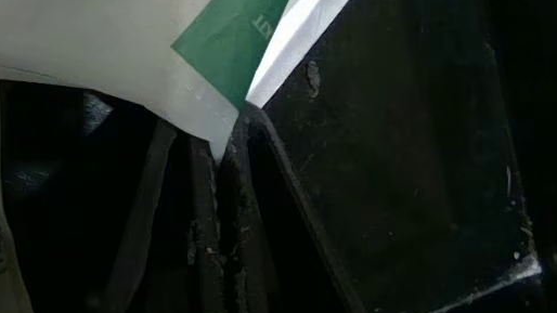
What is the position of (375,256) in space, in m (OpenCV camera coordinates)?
(0.021, 0.023, 0.167)

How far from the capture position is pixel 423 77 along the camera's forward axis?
0.540ft

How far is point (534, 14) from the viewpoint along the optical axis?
15.4 cm

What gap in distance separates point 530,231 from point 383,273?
3.7 cm

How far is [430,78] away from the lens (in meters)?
0.165

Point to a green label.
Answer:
[256, 1]

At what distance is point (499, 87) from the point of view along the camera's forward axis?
0.169 m

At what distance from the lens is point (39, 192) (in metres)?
0.141

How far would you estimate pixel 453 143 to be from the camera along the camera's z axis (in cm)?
16.9

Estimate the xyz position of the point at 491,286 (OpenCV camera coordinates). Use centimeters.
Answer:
(4.9, 3.1, 17.7)

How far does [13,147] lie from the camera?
0.137 meters

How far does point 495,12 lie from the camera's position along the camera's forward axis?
0.163m
